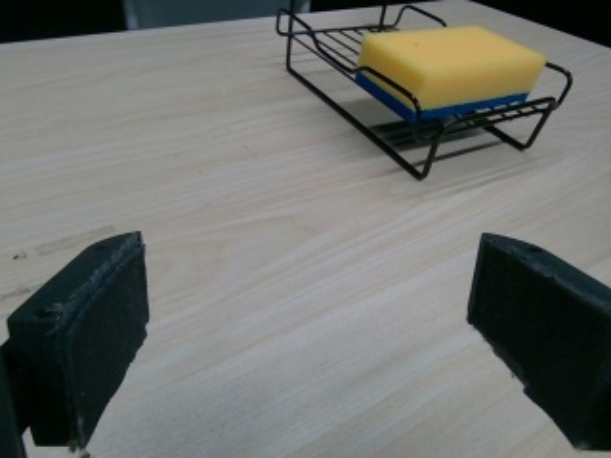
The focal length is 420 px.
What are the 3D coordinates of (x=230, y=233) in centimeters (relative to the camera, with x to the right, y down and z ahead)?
(-4.4, 0.3, 23.5)

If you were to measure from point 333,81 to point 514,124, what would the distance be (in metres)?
0.165

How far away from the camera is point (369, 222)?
256 millimetres

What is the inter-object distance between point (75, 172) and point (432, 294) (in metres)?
0.230

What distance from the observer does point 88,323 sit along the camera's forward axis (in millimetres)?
68

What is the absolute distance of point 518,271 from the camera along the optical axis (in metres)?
0.084

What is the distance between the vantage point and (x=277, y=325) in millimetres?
195

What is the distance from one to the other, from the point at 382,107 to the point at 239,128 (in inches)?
5.19

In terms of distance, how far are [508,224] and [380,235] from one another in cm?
8.6

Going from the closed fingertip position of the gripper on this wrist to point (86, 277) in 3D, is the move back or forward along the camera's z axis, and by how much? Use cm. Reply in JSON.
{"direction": "back", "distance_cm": 4.1}

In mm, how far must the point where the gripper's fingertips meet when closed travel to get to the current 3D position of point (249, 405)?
86

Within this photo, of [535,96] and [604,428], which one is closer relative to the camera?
[604,428]

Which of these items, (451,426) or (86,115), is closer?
(451,426)

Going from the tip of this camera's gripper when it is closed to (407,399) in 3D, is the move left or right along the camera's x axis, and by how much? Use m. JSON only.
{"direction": "right", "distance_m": 0.042}

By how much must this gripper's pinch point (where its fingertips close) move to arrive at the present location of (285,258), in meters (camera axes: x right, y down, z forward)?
(-0.012, 0.009, 0.112)

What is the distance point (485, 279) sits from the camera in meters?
0.092

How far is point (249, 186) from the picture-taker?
0.268m

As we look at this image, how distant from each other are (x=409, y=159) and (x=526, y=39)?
36.6 cm

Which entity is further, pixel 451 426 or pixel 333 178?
pixel 333 178

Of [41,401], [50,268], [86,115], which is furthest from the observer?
[86,115]

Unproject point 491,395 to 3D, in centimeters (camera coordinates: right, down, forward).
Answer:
(7.9, 7.2, 18.3)

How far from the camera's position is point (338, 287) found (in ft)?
0.710

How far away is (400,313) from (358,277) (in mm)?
28

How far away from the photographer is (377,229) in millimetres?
252

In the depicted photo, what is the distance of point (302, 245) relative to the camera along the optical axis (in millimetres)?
236

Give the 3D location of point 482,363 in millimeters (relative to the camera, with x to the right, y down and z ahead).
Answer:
(80, 61, 194)

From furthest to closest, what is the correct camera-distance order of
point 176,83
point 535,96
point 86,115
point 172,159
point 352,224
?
point 535,96 > point 176,83 > point 86,115 > point 172,159 > point 352,224
